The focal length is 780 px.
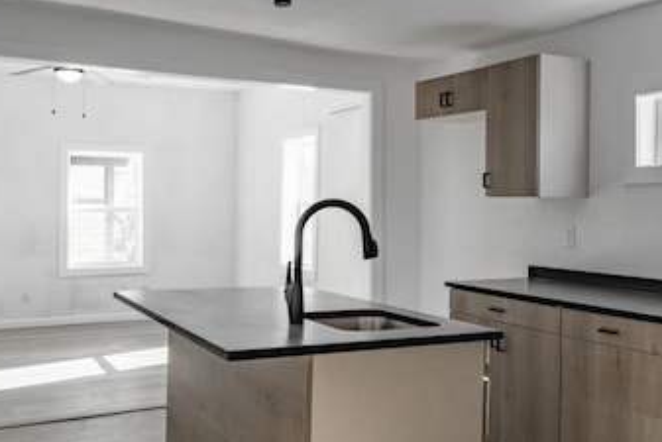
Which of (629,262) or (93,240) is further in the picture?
(93,240)

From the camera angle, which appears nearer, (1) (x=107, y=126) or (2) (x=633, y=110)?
(2) (x=633, y=110)

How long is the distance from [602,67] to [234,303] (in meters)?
2.38

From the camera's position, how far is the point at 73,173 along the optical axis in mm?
8464

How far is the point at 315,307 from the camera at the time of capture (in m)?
3.08

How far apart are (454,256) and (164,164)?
4442 mm

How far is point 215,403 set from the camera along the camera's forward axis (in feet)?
10.0

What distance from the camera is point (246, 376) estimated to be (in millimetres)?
2760

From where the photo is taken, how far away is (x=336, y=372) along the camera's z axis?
7.68 ft

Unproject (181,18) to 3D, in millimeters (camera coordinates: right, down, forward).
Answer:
(-838, -1152, 4515)

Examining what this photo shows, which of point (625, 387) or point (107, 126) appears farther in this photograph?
point (107, 126)

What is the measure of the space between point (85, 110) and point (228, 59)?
3937 mm

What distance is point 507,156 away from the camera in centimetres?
419

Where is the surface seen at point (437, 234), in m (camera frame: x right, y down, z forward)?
(0.77, 0.10, 5.55)

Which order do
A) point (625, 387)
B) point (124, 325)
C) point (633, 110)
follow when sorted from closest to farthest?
point (625, 387)
point (633, 110)
point (124, 325)

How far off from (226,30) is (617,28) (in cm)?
231

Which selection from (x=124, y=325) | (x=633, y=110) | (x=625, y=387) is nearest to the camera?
(x=625, y=387)

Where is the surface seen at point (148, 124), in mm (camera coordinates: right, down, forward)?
(-1965, -1051, 8695)

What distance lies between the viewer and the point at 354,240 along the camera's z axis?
637 cm

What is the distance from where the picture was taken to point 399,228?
565 cm

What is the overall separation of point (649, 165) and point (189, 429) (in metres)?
2.53

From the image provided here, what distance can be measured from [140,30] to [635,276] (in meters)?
3.13

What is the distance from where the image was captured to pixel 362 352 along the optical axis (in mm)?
2369
